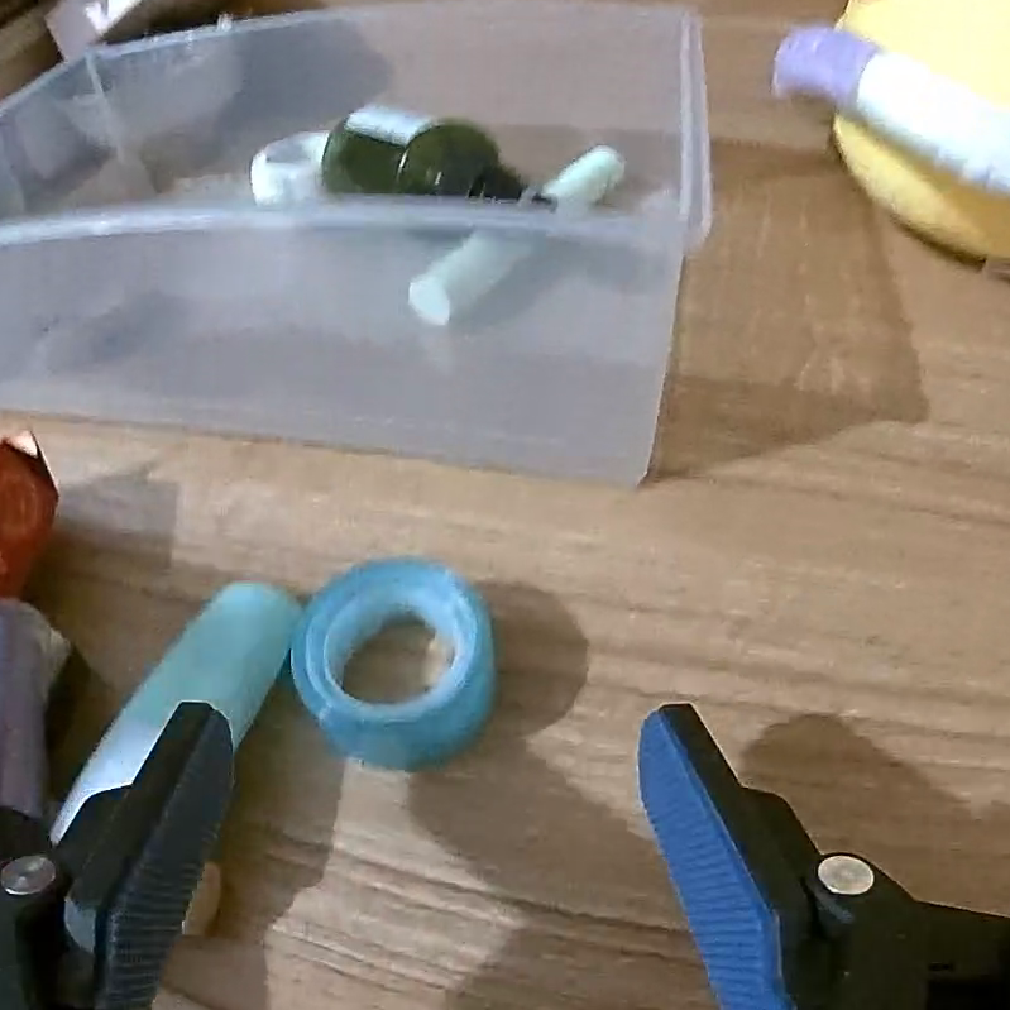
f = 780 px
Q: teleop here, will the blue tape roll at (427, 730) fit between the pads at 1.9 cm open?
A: No
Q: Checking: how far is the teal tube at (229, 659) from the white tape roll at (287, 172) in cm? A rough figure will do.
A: About 18 cm
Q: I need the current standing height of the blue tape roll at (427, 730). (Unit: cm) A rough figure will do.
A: About 2 cm
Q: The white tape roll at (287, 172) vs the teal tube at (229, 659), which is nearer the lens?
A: The teal tube
